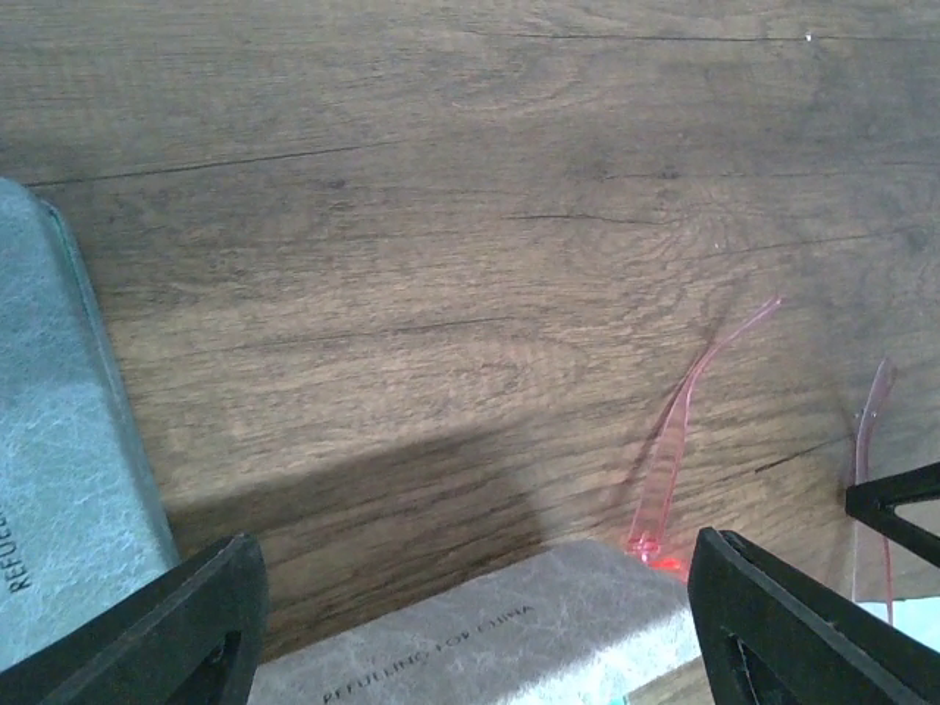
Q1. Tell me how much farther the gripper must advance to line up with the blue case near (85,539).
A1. Approximately 2.0 in.

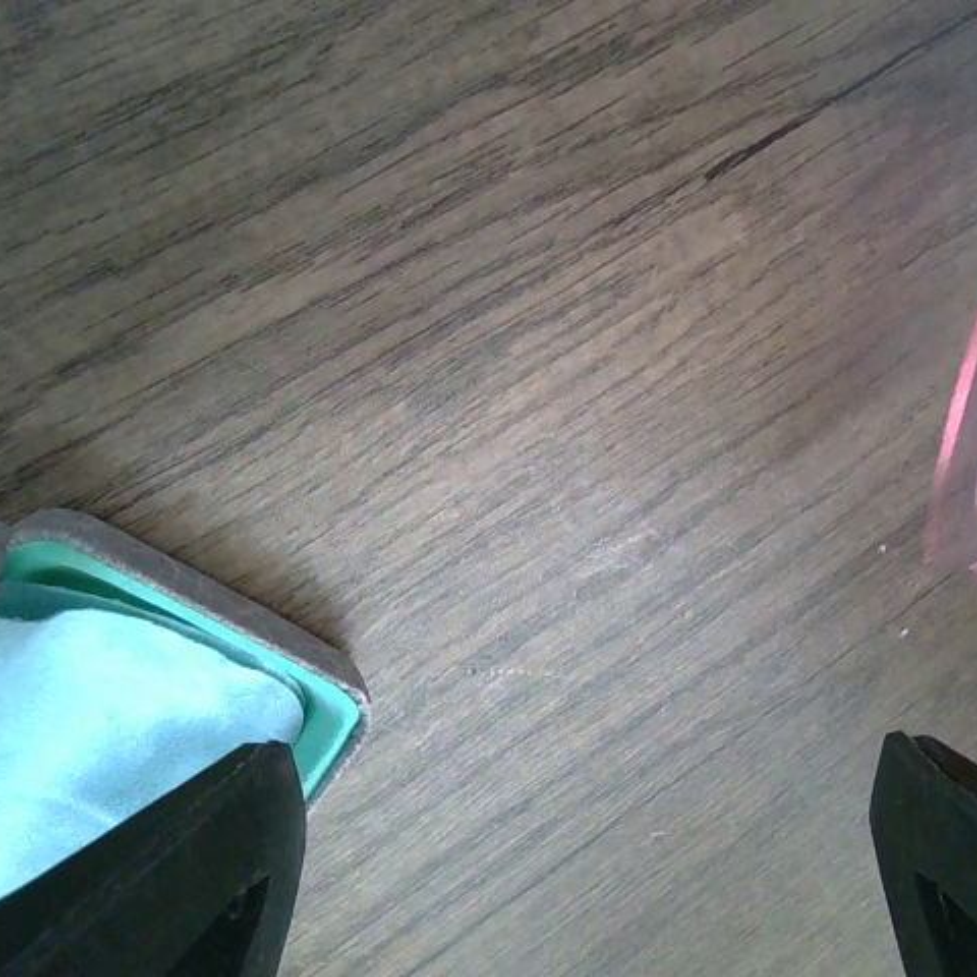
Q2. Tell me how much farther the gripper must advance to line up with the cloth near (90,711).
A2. Approximately 1.5 in.

